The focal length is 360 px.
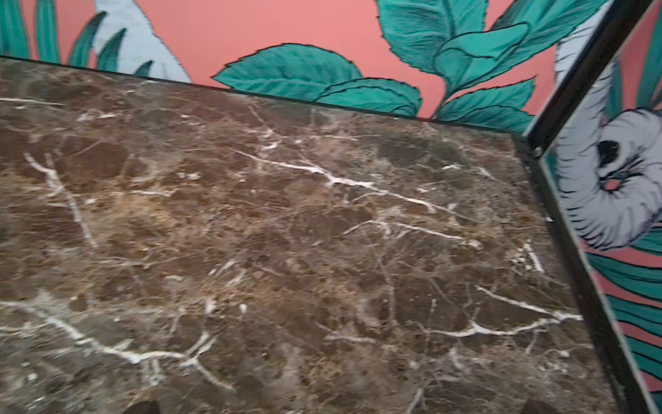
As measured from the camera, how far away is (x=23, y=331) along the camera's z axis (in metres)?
0.307

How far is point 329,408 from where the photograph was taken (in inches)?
11.74

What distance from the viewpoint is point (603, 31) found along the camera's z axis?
48.6 centimetres

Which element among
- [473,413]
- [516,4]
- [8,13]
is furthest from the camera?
[8,13]

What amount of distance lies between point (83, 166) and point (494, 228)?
19.72 inches

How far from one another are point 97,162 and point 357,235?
0.319 metres

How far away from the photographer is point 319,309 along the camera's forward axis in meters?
0.351

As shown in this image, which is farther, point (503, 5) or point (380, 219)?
point (503, 5)

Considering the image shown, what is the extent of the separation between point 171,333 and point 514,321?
0.337 metres

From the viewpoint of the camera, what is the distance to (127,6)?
514 millimetres

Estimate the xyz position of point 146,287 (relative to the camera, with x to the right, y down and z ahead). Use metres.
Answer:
(-0.176, 0.073, 0.344)

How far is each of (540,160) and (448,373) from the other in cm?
43.9

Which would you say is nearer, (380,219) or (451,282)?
(451,282)

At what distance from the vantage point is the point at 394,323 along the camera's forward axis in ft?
1.155

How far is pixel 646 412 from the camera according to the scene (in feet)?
1.202

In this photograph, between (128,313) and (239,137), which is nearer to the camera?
(128,313)

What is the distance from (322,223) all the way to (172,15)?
1.188ft

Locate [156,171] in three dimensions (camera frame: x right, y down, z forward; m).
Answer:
(-0.210, -0.039, 0.436)

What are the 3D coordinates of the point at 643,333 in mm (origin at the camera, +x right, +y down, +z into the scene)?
(355, 134, 397)

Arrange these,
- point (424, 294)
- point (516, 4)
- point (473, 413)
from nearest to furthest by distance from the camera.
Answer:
point (473, 413) < point (424, 294) < point (516, 4)

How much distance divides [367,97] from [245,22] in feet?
0.695

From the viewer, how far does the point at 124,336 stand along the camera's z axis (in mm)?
315

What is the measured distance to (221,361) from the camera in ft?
1.019
